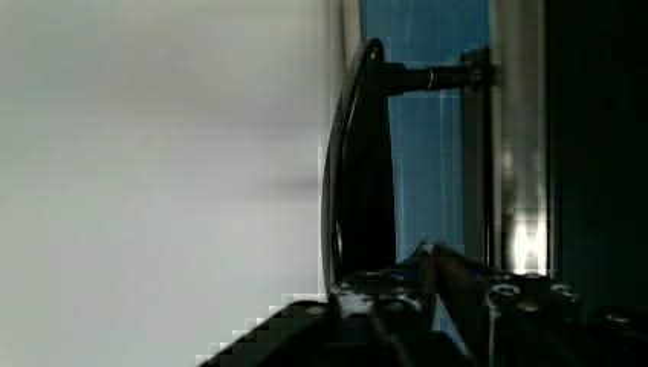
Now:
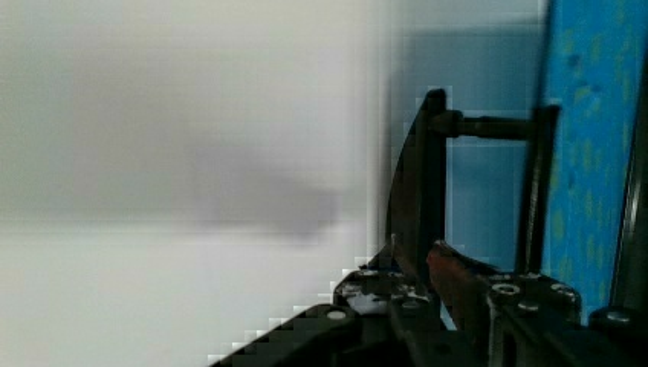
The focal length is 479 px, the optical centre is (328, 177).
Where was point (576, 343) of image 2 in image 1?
on the gripper
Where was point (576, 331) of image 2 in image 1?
on the gripper
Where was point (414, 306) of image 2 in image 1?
on the gripper
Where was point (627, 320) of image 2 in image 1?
on the gripper
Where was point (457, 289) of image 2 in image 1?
on the gripper
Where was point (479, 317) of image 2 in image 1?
on the gripper
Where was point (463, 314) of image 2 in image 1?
on the gripper
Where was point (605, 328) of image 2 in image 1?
on the gripper
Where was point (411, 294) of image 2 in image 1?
on the gripper
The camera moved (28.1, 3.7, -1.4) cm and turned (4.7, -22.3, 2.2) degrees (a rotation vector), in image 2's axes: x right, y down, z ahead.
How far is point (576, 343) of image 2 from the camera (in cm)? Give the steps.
Same point in image 1: it moves with the camera, so can't triangulate
Depth by eye ≈ 8.7 cm
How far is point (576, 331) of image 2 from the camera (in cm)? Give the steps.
Same point in image 1: it moves with the camera, so can't triangulate
Depth by eye ≈ 9.2 cm
